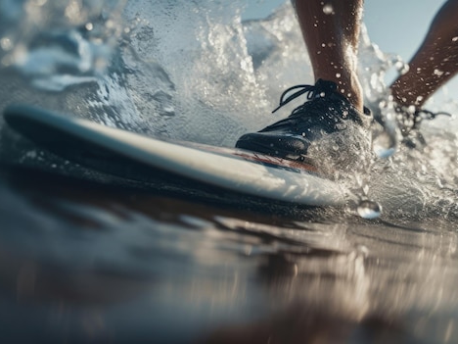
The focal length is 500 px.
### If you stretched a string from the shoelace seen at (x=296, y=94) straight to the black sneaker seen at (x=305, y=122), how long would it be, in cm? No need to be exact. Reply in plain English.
The Euclidean distance from the shoelace seen at (x=296, y=94) to the black sneaker seen at (x=305, y=122) measures 23 cm.

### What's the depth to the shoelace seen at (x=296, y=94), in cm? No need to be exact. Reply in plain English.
The shoelace seen at (x=296, y=94) is at a depth of 117 cm.

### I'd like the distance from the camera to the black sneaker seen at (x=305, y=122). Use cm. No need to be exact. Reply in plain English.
The camera depth at the black sneaker seen at (x=305, y=122) is 96 cm.

